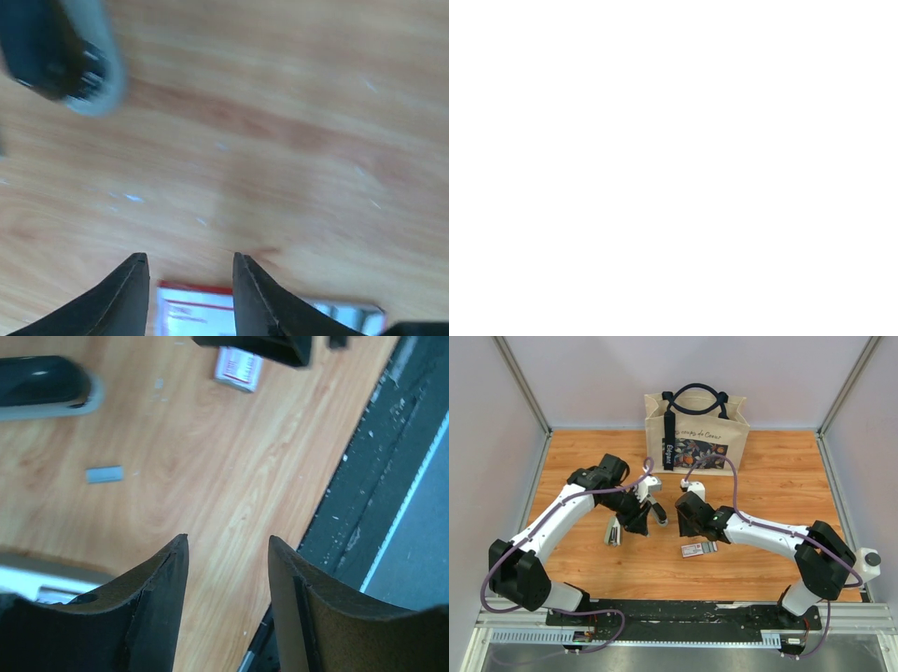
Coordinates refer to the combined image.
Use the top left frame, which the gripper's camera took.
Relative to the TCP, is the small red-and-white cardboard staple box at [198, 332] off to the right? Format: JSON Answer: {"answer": true}
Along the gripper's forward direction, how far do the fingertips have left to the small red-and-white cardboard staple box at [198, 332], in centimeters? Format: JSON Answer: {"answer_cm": 0.8}
